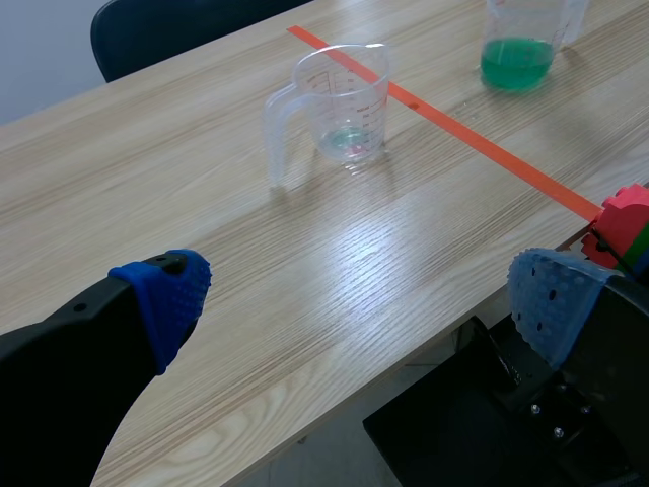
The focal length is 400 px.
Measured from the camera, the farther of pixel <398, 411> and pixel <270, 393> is pixel <398, 411>.
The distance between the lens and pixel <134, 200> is 0.421 meters.
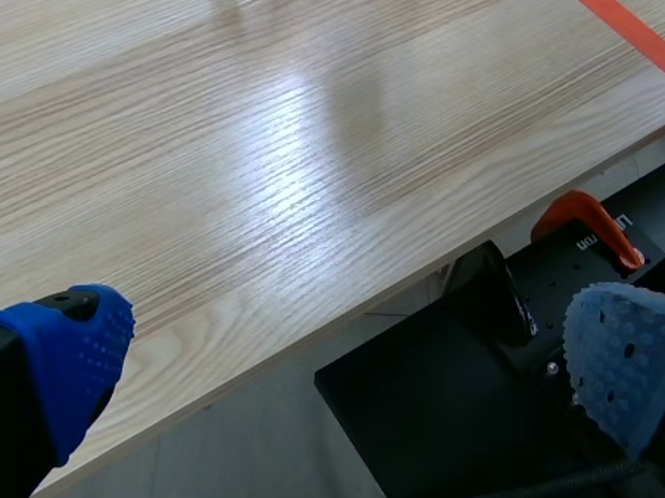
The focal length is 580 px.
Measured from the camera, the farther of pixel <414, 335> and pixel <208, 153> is pixel <414, 335>.
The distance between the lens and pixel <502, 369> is 0.486 meters.
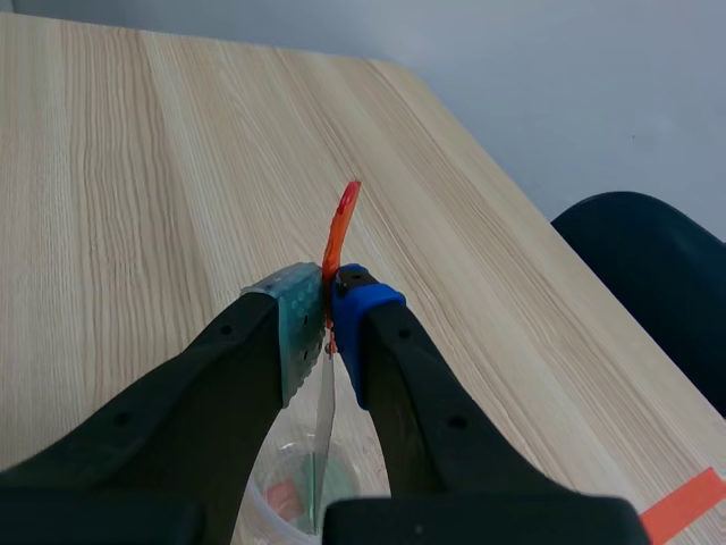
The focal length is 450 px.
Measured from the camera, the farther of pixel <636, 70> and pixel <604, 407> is pixel <636, 70>.
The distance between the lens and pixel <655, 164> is 0.741 meters.
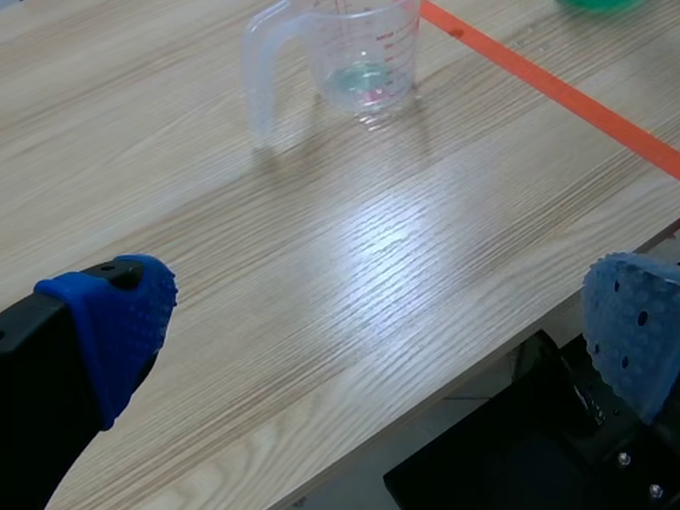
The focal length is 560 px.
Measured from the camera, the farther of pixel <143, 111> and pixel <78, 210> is pixel <143, 111>.
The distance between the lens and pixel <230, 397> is 0.288 meters.
